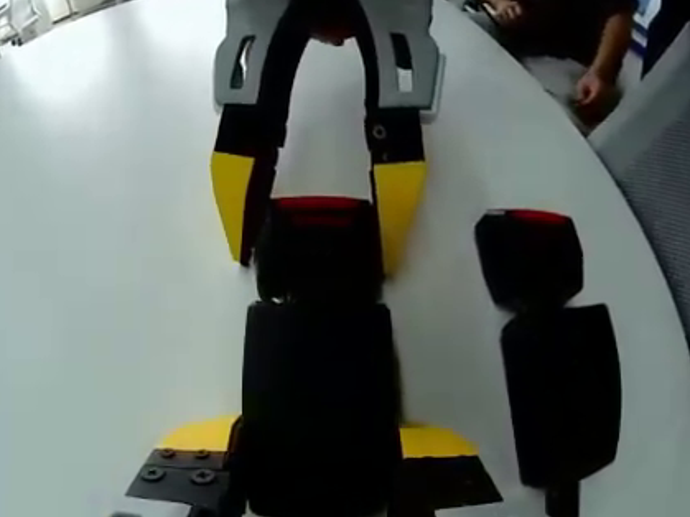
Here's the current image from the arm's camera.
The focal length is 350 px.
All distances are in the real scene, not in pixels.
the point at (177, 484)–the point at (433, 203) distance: 173mm.
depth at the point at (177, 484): 64mm.
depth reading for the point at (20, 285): 137mm.
